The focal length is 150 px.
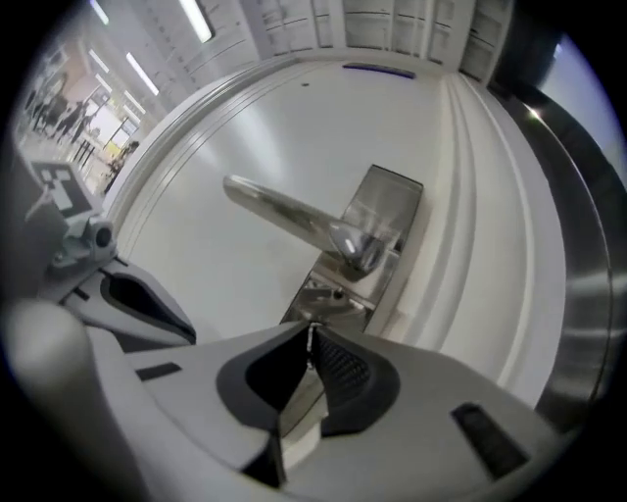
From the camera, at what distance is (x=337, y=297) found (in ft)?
0.412

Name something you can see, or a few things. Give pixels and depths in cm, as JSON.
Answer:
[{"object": "door lock", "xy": [329, 294], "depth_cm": 12.8}]

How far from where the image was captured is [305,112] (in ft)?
0.809

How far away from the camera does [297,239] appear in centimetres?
16.0

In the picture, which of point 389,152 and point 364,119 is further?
point 364,119

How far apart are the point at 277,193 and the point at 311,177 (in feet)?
0.350

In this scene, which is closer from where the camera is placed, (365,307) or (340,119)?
(365,307)

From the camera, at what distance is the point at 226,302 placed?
153 mm

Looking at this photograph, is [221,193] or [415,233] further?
[221,193]

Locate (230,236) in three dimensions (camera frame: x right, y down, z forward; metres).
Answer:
(-0.108, -0.017, 0.178)

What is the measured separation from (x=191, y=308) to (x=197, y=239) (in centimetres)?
10.0

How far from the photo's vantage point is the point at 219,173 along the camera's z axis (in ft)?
0.741

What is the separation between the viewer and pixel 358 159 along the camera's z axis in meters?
0.182

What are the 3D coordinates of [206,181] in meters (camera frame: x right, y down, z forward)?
(-0.202, -0.127, 0.227)

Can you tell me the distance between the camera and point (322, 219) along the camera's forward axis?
84 millimetres

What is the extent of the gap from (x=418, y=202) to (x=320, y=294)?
0.495 ft

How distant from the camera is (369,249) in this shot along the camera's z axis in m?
0.081

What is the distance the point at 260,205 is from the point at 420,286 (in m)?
0.140
